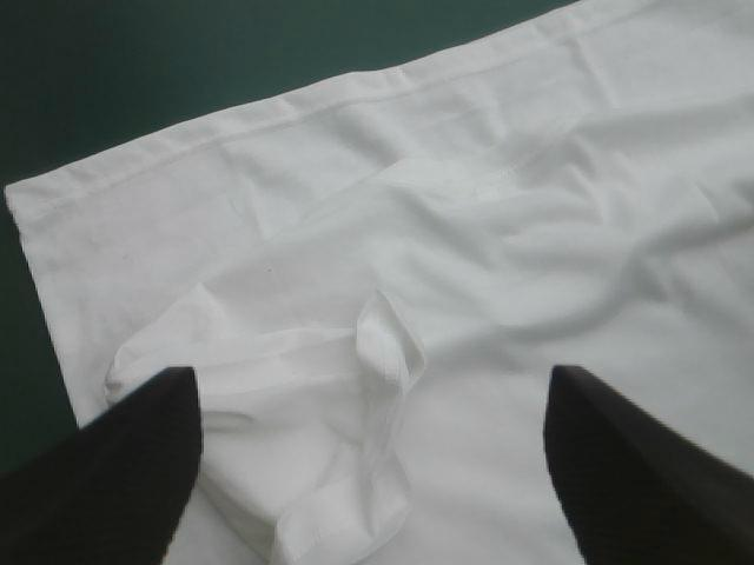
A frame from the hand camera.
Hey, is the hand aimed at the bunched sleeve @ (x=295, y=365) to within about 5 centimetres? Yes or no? no
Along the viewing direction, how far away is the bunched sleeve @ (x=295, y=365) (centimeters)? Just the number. 32.7
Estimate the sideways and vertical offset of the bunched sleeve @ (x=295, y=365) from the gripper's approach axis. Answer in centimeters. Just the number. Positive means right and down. -4.3, 10.3
